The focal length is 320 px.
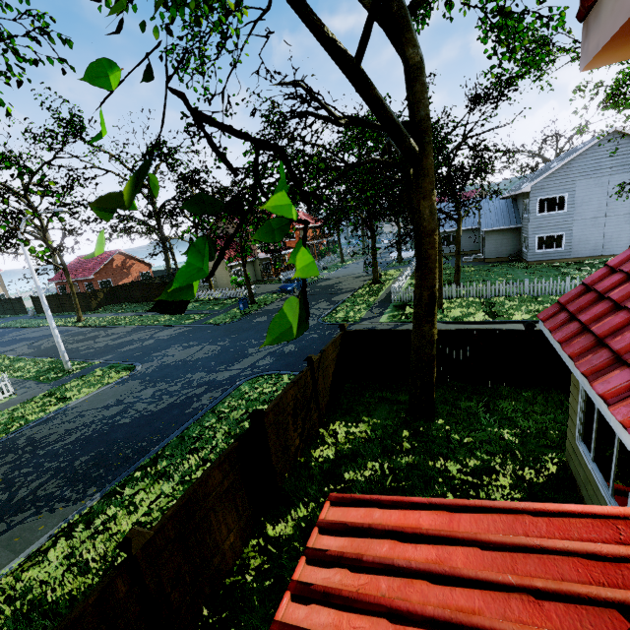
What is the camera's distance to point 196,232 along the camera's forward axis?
109ft

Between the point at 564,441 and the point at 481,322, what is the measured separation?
396 inches

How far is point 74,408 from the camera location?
1334 centimetres

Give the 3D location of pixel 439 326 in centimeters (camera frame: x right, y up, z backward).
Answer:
(660, -60, -1670)

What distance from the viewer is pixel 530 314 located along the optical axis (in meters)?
16.2

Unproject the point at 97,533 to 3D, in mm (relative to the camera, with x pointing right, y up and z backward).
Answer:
(-4799, -4821, -6965)

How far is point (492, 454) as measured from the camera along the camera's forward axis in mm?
7051

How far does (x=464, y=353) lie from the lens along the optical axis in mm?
9969

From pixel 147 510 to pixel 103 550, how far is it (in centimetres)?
103

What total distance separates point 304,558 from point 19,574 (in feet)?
26.2

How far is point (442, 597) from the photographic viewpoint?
63.4 inches

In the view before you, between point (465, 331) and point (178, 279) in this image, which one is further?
point (465, 331)

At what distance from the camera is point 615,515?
1.69 metres

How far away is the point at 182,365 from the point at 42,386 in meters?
7.18

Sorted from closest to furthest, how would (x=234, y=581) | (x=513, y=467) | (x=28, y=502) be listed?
1. (x=234, y=581)
2. (x=513, y=467)
3. (x=28, y=502)

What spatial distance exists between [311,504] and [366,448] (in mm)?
1946

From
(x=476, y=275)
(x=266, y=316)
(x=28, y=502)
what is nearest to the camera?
(x=28, y=502)

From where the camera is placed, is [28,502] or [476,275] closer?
[28,502]

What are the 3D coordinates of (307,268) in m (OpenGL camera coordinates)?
(-0.02, 0.12, -0.78)

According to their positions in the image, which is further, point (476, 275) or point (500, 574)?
point (476, 275)

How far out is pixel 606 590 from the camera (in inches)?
55.4

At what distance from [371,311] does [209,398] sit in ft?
40.4

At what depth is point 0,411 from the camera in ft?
45.1
